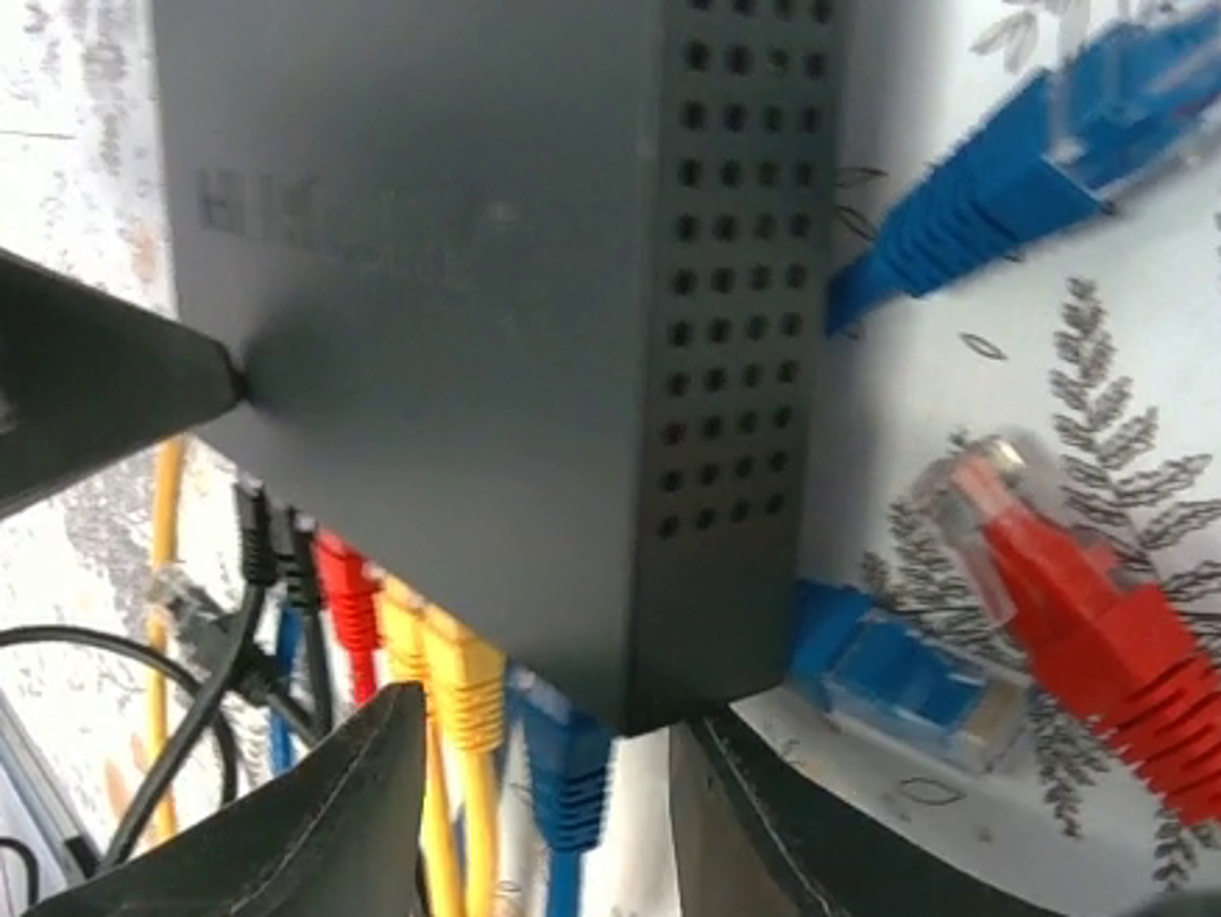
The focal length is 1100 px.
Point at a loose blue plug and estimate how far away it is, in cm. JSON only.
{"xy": [1113, 90], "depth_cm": 9.3}
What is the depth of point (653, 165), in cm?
10.2
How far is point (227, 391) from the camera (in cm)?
20.0
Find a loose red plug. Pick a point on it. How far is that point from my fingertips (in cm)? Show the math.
Where the fingertips would meet: pixel (545, 711), depth: about 14.9 cm
Loose red plug: pixel (1085, 620), depth: about 10.8 cm
Ahead = object depth - fingertip depth = 10.8 - 14.9 = -4.1 cm
Right of the fingertips: about 5.4 cm
Down from the fingertips: about -1.4 cm
Total distance = sqrt(ahead^2 + right^2 + down^2) = sqrt((-4.1)^2 + 5.4^2 + (-1.4)^2) = 6.9 cm
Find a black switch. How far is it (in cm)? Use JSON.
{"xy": [472, 252], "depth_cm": 12.9}
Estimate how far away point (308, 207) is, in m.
0.164
